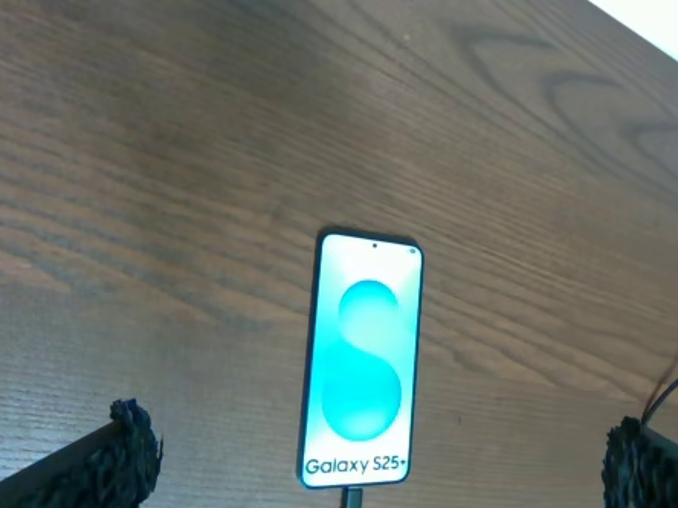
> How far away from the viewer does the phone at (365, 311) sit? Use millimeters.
The depth is 318 mm.
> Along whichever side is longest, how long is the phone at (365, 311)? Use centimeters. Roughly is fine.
16 cm, roughly.
